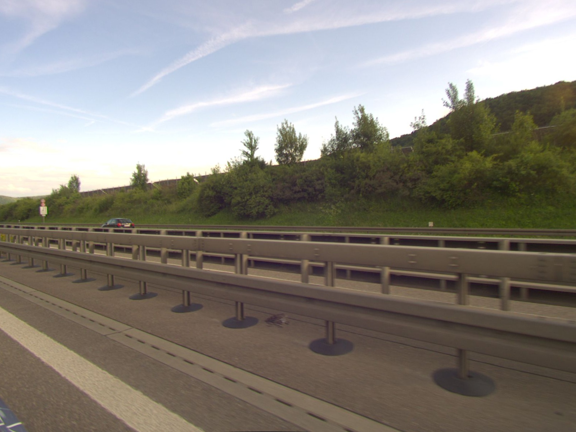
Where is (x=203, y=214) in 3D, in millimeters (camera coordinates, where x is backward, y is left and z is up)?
(-41932, 10043, 243)

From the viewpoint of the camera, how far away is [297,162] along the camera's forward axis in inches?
1607

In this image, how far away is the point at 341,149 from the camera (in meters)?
35.8

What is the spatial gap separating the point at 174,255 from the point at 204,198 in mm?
33207

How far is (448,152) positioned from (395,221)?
6.32 meters

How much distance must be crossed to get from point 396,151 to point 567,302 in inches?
1223

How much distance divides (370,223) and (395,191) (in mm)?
3453

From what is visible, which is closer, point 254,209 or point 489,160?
point 489,160

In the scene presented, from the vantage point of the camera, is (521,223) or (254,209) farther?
(254,209)

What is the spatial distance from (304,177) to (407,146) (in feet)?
33.0

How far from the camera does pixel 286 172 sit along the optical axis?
37.0 m

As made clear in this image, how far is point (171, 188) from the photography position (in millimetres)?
55398

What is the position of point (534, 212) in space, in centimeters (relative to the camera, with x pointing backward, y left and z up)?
(-2175, -1434, 17)

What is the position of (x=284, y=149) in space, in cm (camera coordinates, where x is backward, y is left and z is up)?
(-4095, 44, 736)

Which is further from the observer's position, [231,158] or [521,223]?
[231,158]

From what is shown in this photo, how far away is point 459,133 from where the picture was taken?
29727 mm

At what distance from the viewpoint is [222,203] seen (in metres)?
41.4

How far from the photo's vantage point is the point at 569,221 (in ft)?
66.3

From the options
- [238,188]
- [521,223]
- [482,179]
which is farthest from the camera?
[238,188]

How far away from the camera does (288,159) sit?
40.7 m

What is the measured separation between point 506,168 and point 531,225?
362cm

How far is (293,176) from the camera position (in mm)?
34193

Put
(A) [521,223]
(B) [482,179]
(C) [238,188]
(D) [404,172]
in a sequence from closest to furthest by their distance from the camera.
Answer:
1. (A) [521,223]
2. (B) [482,179]
3. (D) [404,172]
4. (C) [238,188]
